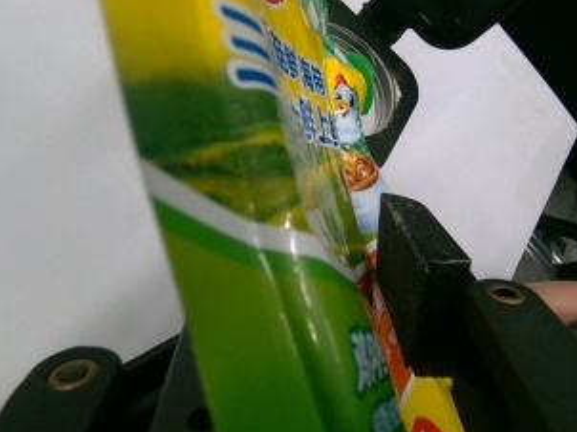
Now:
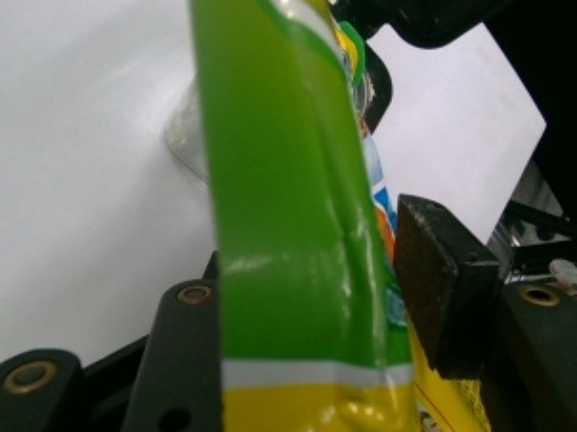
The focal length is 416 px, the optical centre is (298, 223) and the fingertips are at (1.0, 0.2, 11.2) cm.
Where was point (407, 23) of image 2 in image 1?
[429, 27]
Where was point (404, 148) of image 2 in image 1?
[432, 156]
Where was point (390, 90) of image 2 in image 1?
[416, 93]
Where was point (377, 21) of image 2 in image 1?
[399, 28]
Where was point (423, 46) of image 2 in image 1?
[446, 48]
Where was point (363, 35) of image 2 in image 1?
[386, 43]
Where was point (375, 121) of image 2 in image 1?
[399, 127]
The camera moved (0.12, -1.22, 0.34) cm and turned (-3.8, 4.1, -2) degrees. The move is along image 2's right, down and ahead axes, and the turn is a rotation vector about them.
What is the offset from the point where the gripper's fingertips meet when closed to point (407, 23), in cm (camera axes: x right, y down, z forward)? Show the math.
Match in image 1: (429, 27)
Lens distortion: small
Corrected for the turn = (429, 27) rotated by (3.8, -4.1, 2) degrees = (408, 1)
Parallax in y = 1 - 23 = -22 px
Pixels from centre = 1 - 223 = -222 px
Depth = (focal length * move down - pixels from centre * move ahead) / parallax = (416 * (-1.22) - (-222) * 0.34) / (-22) = (-507.52 - (-75.48)) / (-22) = -432.04 / (-22) = 19.6 cm
Right of the camera = (x - centre x) * depth / focal length = (407 - 298) * 19.6 / 416 = 5.1 cm
Down from the camera = (y - centre y) * depth / focal length = (23 - 223) * 19.6 / 416 = -9.4 cm
From the fingertips = (right, down, depth) - fingertips = (5.1, -9.4, 19.6) - (1.0, 0.2, 11.2) = (4.1, -9.6, 8.4) cm
Between the fingers? no
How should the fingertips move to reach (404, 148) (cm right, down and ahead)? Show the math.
Match in image 1: (432, 156)
Lens distortion: small
Corrected for the turn = (432, 156) rotated by (3.8, -4.1, 2) degrees = (404, 133)
Parallax in y = 133 - 148 = -15 px
Pixels from centre = 133 - 223 = -90 px
Depth = (focal length * move down - pixels from centre * move ahead) / parallax = (416 * (-1.22) - (-90) * 0.34) / (-15) = (-507.52 - (-30.6)) / (-15) = -476.92 / (-15) = 31.8 cm
Right of the camera = (x - centre x) * depth / focal length = (404 - 298) * 31.8 / 416 = 8.1 cm
Down from the camera = (y - centre y) * depth / focal length = (148 - 223) * 31.8 / 416 = -5.7 cm
From the fingertips = (right, down, depth) - fingertips = (8.1, -5.7, 31.8) - (1.0, 0.2, 11.2) = (7.1, -5.9, 20.6) cm
Between the fingers? no
